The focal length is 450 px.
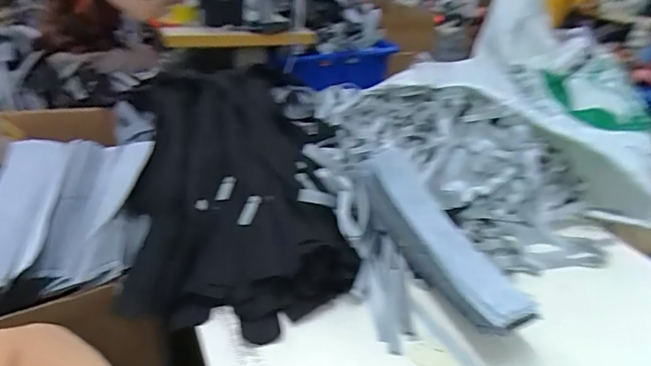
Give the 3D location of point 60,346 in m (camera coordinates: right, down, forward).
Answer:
(-0.189, 0.117, 0.321)

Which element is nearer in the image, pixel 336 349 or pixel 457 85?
pixel 336 349

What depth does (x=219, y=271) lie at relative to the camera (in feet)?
1.461

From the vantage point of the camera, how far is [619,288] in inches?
19.82

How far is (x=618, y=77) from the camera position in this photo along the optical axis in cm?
82.8

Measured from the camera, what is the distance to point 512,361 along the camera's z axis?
406 millimetres

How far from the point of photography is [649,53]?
2.320m

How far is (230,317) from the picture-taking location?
0.422m

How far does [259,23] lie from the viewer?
5.726ft

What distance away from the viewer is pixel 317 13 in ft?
6.899

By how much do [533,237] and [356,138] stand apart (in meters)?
0.257

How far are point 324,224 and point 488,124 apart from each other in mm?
317

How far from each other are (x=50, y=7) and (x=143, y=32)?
41.2cm

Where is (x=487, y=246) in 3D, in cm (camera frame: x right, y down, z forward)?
(19.0, 7.4, 52.6)

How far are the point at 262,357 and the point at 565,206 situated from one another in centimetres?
45.6

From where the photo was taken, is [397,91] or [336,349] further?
[397,91]

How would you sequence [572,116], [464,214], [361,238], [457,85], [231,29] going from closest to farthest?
1. [361,238]
2. [464,214]
3. [457,85]
4. [572,116]
5. [231,29]

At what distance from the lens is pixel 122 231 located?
48.7 cm

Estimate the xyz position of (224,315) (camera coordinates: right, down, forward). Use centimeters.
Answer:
(-9.5, 12.5, 42.3)

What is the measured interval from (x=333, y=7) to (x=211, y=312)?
1.844m

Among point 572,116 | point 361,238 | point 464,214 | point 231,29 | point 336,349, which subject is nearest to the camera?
point 336,349

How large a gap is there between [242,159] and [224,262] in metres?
0.149

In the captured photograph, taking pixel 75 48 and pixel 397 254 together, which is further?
pixel 75 48
